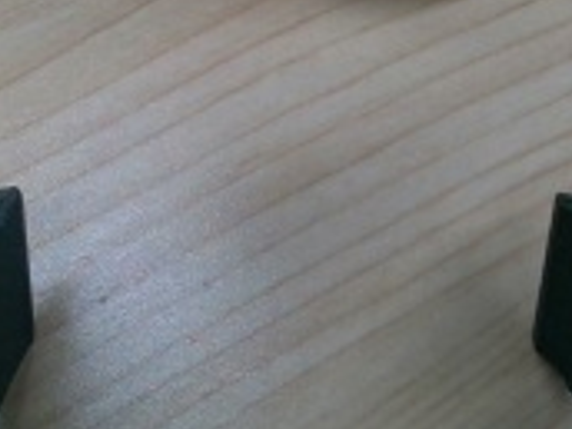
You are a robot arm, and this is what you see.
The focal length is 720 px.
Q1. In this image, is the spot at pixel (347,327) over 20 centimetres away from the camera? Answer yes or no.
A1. no

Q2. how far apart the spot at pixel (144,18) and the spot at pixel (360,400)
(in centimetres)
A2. approx 7.7 centimetres

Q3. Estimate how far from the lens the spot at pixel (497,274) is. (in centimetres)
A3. Approximately 11.4 centimetres.

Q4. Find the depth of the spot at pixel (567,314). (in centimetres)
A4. The camera is 8.9 centimetres from the spot at pixel (567,314).

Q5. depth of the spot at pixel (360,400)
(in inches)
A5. It's roughly 4.1 inches from the lens.

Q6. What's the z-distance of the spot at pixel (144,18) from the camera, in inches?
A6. The spot at pixel (144,18) sits about 5.1 inches away.

